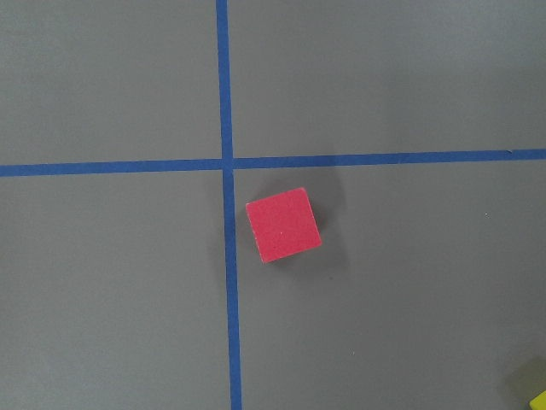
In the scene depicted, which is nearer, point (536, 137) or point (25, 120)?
point (25, 120)

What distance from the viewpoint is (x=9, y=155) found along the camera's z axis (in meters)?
0.347

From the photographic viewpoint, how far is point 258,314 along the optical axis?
0.361 meters

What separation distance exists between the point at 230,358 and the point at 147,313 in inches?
3.37

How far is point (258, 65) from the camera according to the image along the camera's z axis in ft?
1.175

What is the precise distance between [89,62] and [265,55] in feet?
0.514

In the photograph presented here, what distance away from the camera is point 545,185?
14.72 inches

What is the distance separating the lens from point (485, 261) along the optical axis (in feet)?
1.218

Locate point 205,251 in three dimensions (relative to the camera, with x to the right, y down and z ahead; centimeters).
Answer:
(-6.1, 4.0, 35.7)

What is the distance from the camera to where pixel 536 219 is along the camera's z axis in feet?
1.226

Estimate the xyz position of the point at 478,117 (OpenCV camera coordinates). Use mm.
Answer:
(192, -83, 370)

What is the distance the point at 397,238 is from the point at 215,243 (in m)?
0.168

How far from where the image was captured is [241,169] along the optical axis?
35.8cm

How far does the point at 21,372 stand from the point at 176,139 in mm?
248

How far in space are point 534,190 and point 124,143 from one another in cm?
38.3

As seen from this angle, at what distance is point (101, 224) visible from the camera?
0.352 metres

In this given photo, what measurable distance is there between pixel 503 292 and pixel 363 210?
15.5 centimetres

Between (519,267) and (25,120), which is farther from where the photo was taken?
(519,267)

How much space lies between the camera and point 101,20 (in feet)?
1.150

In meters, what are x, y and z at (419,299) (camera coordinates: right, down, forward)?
(0.136, 0.086, 0.368)
